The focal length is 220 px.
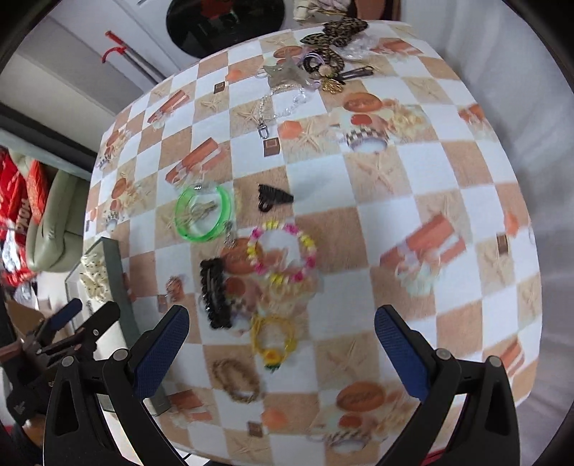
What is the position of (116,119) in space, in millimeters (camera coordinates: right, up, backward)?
(-428, 326, -383)

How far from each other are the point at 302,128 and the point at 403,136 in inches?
4.90

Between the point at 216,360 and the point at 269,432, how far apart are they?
4.56 inches

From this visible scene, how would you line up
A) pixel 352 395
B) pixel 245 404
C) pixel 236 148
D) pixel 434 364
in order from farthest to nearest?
pixel 236 148 → pixel 245 404 → pixel 352 395 → pixel 434 364

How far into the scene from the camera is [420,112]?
209 millimetres

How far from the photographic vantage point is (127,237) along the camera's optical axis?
0.300 m

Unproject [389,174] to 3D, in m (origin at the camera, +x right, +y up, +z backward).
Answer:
(0.118, 0.077, -0.212)

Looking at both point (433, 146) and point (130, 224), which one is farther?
point (130, 224)

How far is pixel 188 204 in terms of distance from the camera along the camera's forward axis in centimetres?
27.2

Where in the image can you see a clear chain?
(283, 104)

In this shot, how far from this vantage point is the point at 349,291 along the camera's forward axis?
0.681 ft

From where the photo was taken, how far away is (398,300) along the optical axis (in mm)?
193

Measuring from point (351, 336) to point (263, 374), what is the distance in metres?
0.105

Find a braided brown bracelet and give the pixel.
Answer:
(236, 381)

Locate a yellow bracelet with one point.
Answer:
(273, 339)

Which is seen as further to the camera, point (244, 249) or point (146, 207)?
point (146, 207)

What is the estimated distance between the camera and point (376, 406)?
0.582 feet

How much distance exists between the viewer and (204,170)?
10.77 inches

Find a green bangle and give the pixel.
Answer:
[204, 213]

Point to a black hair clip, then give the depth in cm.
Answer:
[215, 292], 23.3 cm

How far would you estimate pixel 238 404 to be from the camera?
8.49 inches

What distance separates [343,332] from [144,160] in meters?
0.402

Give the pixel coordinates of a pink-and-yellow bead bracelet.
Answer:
(283, 252)
